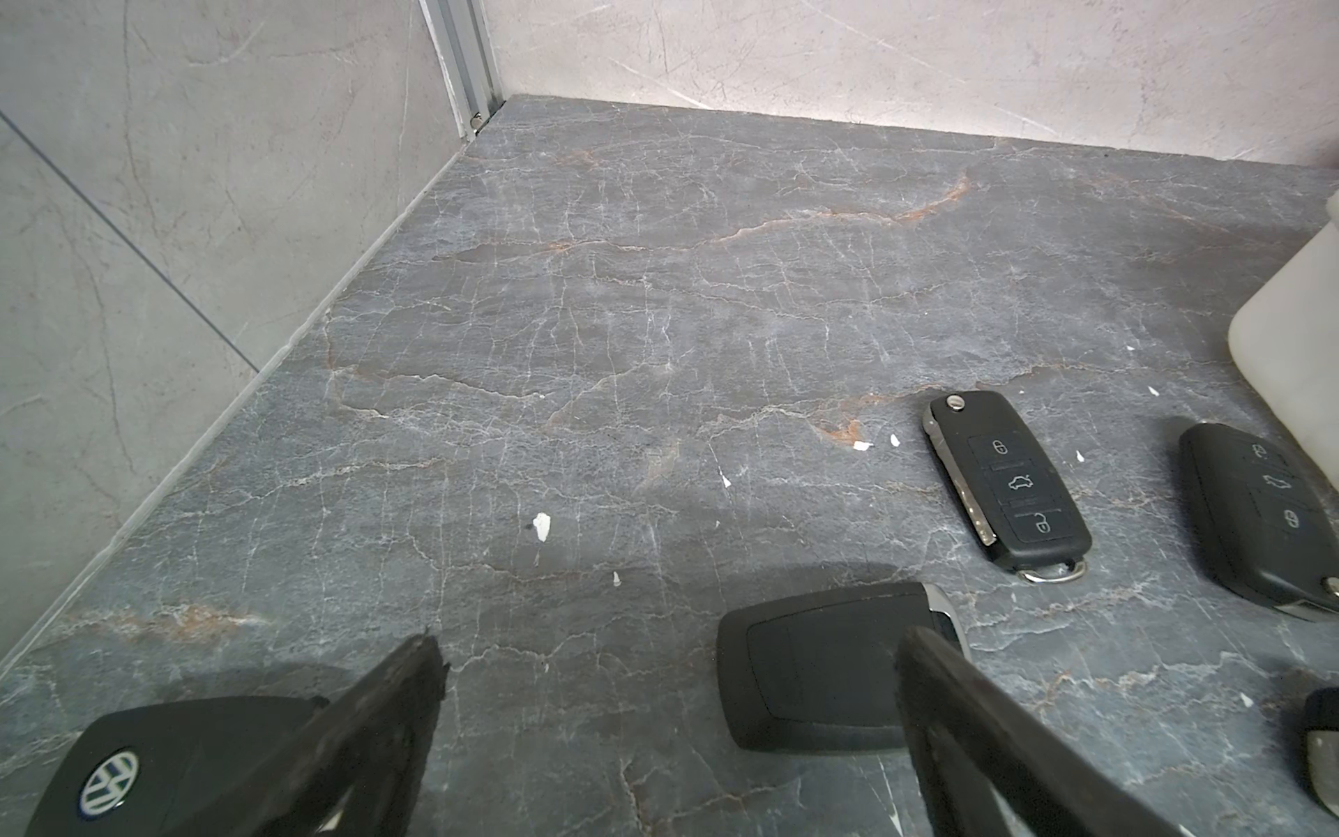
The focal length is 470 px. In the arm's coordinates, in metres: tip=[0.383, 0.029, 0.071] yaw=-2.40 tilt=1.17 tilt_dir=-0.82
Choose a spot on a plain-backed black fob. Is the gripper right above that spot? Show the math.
Plain-backed black fob: pixel (812, 667)
Spot straight below the gripper: (670, 714)
Gap right in the image ≈ 0.041 m
Gap up in the image ≈ 0.009 m
Image right, in the arm's axes = (cos(yaw), sin(yaw)) = (cos(-2.40), sin(-2.40)) = (-0.737, -0.675)
Image up, in the arm's axes = (-sin(yaw), cos(yaw)) = (0.675, -0.737)
Move = gap right * image right + gap up * image up = 0.041 * (-0.737, -0.675) + 0.009 * (0.675, -0.737) = (-0.024, -0.034) m
Target = tip + move = (0.383, 0.029) + (-0.024, -0.034) = (0.359, -0.005) m
Length of the move = sqrt((-0.024)^2 + (-0.034)^2) = 0.042 m
Lined up (within 0.02 m)? 0.042 >= 0.02, so no
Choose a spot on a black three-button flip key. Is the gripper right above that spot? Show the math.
Black three-button flip key: pixel (1011, 482)
Spot straight below the gripper: (670, 714)
Gap right in the image ≈ 0.121 m
Gap up in the image ≈ 0.063 m
Image right, in the arm's axes = (cos(yaw), sin(yaw)) = (cos(-2.40), sin(-2.40)) = (-0.737, -0.675)
Image up, in the arm's axes = (-sin(yaw), cos(yaw)) = (0.675, -0.737)
Move = gap right * image right + gap up * image up = 0.121 * (-0.737, -0.675) + 0.063 * (0.675, -0.737) = (-0.047, -0.128) m
Target = tip + move = (0.383, 0.029) + (-0.047, -0.128) = (0.336, -0.099) m
Length of the move = sqrt((-0.047)^2 + (-0.128)^2) = 0.136 m
Lined up (within 0.02 m)? 0.136 >= 0.02, so no
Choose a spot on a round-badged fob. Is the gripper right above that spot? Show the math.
Round-badged fob: pixel (146, 761)
Spot straight below the gripper: (670, 714)
Gap right in the image ≈ -0.137 m
Gap up in the image ≈ -0.012 m
Image right, in the arm's axes = (cos(yaw), sin(yaw)) = (cos(-2.40), sin(-2.40)) = (-0.737, -0.675)
Image up, in the arm's axes = (-sin(yaw), cos(yaw)) = (0.675, -0.737)
Move = gap right * image right + gap up * image up = -0.137 * (-0.737, -0.675) + (-0.012) * (0.675, -0.737) = (0.093, 0.101) m
Target = tip + move = (0.383, 0.029) + (0.093, 0.101) = (0.476, 0.130) m
Length of the move = sqrt(0.093^2 + 0.101^2) = 0.137 m
Lined up (within 0.02 m)? 0.137 >= 0.02, so no
